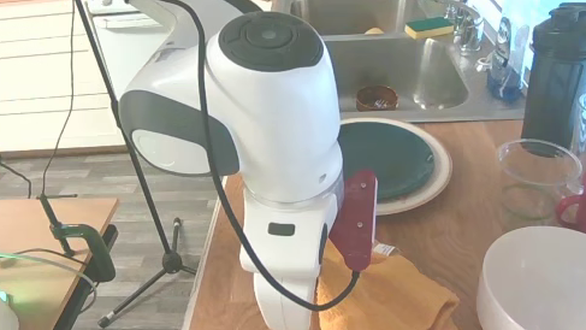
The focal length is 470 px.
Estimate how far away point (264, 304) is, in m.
0.393
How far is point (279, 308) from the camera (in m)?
0.391
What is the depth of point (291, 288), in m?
0.380
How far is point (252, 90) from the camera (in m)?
0.311
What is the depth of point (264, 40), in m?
0.317
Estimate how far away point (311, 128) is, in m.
0.330
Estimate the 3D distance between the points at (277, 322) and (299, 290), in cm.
4.7
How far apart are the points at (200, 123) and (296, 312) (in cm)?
17.9
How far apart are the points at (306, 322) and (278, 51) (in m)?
0.233
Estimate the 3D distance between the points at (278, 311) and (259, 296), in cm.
2.1
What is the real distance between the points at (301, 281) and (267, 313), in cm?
4.8
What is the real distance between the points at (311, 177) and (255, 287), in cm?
10.4
